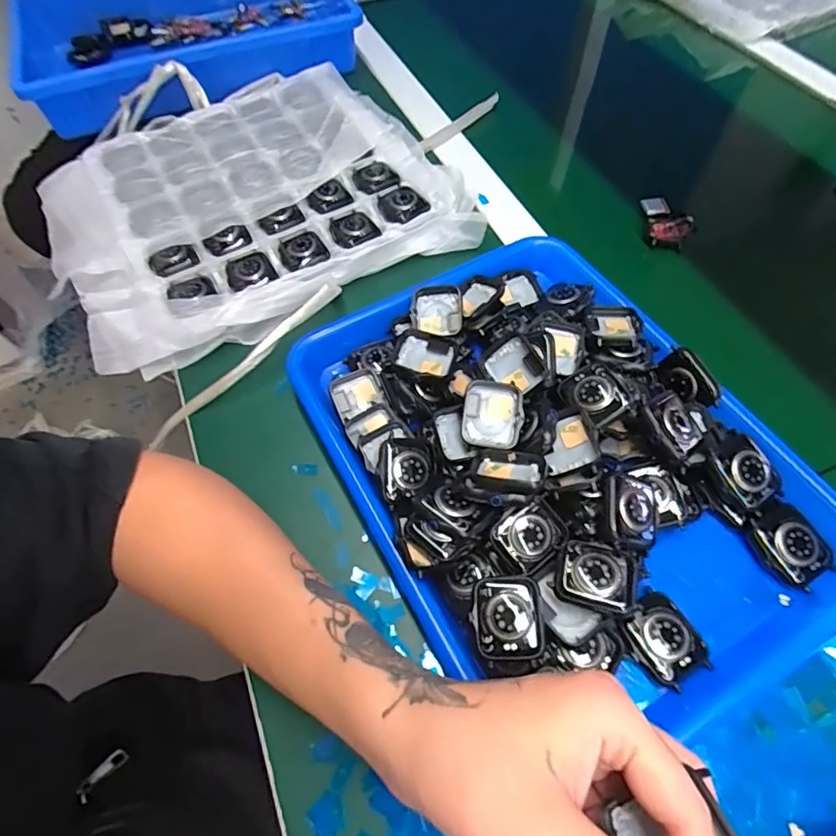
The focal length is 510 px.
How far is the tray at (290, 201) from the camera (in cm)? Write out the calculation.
Opposite edges: (93, 366), (476, 200)
Physical span ≈ 40.6 cm
Span in the image = √((476 − 93)² + (366 − 200)²) = 417 px
Distance from the camera = focal length × physical span ÷ span in the image = 510 × 40.6 ÷ 417 = 49.7 cm
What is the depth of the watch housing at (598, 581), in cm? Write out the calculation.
Opposite edges: (556, 577), (631, 576)
Physical span ≈ 4.2 cm
Span in the image = √((631 − 556)² + (577 − 576)²) = 75 px
Distance from the camera = focal length × physical span ÷ span in the image = 510 × 4.2 ÷ 75 = 28.6 cm
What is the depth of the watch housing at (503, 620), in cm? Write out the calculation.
Opposite edges: (507, 578), (507, 661)
Physical span ≈ 4.5 cm
Span in the image = 661 − 578 = 83 px
Distance from the camera = focal length × physical span ÷ span in the image = 510 × 4.5 ÷ 83 = 27.7 cm
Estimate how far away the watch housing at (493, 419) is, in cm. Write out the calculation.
Opposite edges: (493, 382), (493, 449)
Physical span ≈ 4.4 cm
Span in the image = 449 − 382 = 67 px
Distance from the camera = focal length × physical span ÷ span in the image = 510 × 4.4 ÷ 67 = 33.5 cm
